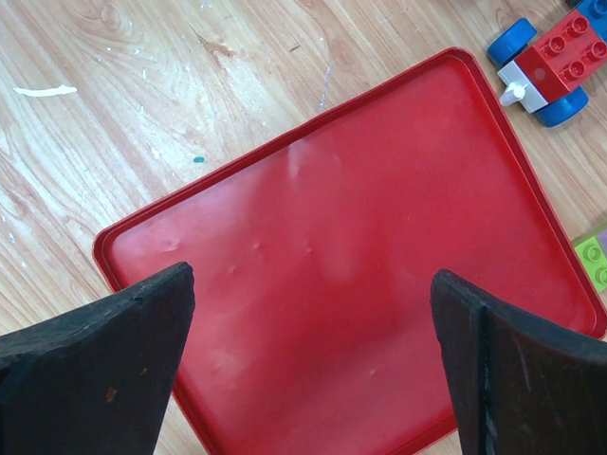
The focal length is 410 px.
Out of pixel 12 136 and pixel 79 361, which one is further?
pixel 12 136

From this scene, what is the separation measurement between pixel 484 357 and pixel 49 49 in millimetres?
274

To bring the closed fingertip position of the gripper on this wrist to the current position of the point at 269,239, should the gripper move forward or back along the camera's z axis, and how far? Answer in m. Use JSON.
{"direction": "forward", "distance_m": 0.092}

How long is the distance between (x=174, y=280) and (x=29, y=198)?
0.528 ft

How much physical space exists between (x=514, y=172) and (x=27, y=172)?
0.29m

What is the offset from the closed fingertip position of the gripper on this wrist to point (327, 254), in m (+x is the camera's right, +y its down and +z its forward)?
(0.012, -0.001, 0.092)

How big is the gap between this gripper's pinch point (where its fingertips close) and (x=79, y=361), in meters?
0.08

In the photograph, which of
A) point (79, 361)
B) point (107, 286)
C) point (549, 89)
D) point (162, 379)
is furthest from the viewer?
point (107, 286)

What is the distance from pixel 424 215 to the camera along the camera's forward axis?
242mm

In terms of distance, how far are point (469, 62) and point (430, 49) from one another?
0.03 meters

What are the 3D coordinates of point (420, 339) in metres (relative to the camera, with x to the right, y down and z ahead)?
(0.071, 0.068, 0.241)

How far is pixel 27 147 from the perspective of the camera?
0.789ft

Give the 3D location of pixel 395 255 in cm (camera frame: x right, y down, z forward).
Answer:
(5.6, 1.7, 24.2)

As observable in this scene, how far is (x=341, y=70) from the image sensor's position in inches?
9.57

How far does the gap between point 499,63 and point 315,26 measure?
4.41 inches

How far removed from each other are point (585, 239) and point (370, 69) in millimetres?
169

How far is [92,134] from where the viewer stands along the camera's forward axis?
0.791ft

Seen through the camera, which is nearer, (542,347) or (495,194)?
(542,347)

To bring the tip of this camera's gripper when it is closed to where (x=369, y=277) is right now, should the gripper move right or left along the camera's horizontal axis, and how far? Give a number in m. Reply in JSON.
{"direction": "right", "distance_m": 0.036}

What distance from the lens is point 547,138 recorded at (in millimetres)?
245

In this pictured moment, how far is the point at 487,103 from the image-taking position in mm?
242

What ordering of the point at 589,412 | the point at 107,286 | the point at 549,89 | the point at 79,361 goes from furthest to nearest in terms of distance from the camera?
the point at 107,286
the point at 549,89
the point at 79,361
the point at 589,412

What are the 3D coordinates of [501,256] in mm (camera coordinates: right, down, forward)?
(122, 18, 242)

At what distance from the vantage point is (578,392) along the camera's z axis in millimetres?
58

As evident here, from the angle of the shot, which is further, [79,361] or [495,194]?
[495,194]

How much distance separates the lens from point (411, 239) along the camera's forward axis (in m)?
0.24

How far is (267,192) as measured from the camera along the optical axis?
0.24 meters
